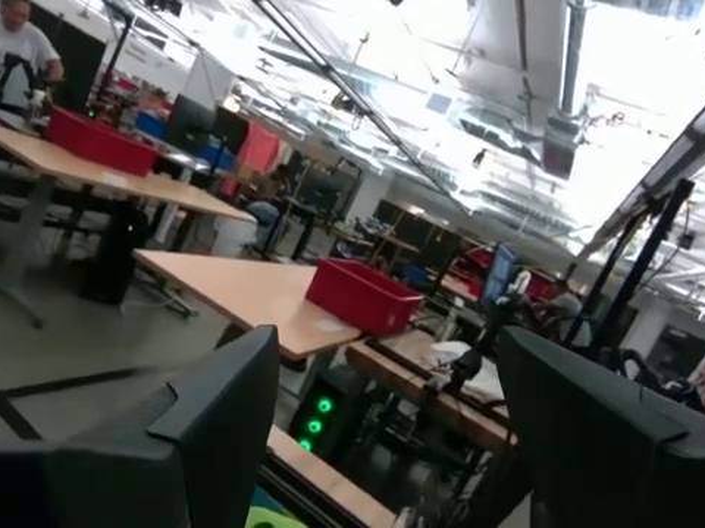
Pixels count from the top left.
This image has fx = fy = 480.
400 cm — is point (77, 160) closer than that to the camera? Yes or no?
Yes
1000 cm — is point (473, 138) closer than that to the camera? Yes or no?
Yes
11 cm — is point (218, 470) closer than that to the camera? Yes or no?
Yes
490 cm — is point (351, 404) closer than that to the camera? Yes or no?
Yes
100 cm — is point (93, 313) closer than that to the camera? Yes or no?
No
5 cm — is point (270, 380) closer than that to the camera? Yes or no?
No
